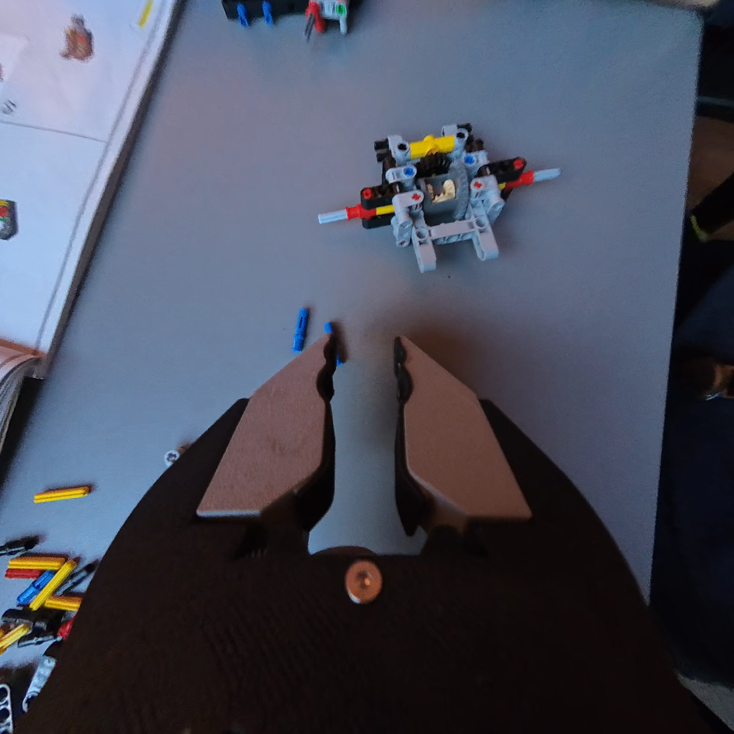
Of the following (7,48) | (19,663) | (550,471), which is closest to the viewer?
(550,471)

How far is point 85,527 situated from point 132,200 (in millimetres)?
180

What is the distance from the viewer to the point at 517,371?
171 millimetres

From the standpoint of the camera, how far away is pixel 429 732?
0.037 m

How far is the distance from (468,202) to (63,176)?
0.230 meters

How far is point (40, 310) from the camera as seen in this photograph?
16.4 centimetres

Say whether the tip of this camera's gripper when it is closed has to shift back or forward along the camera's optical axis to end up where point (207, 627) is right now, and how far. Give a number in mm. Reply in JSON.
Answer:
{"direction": "back", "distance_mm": 107}

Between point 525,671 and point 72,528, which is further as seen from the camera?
point 72,528

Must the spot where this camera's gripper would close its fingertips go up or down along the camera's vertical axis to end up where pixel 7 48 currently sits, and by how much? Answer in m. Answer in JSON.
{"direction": "up", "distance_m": 0.180}

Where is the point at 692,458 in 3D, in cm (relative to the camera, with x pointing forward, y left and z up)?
(20.1, -21.2, -6.0)

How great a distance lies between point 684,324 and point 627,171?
11.3 cm

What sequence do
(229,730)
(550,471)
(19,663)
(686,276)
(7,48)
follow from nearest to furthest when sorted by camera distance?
(229,730) → (550,471) → (19,663) → (7,48) → (686,276)

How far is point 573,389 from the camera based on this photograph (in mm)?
170

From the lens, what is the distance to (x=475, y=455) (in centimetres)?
7.6

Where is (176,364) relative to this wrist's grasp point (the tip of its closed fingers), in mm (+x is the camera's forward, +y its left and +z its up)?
(15, 103, -14)

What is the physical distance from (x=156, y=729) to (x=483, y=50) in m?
0.319

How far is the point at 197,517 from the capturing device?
2.47 inches

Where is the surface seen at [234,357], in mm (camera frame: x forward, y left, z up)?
(169, 73, 5)

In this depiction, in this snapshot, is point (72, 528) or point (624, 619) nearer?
point (624, 619)

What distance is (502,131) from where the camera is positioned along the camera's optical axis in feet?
0.639

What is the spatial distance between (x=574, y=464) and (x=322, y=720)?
0.562ft

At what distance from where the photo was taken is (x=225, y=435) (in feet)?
0.267

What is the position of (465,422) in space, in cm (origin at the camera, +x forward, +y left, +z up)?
(8.6, -2.8, -1.5)

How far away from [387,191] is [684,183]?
0.191m

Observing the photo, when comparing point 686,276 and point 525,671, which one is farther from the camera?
point 686,276

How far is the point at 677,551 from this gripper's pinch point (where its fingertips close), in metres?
0.258

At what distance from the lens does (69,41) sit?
19.1 centimetres
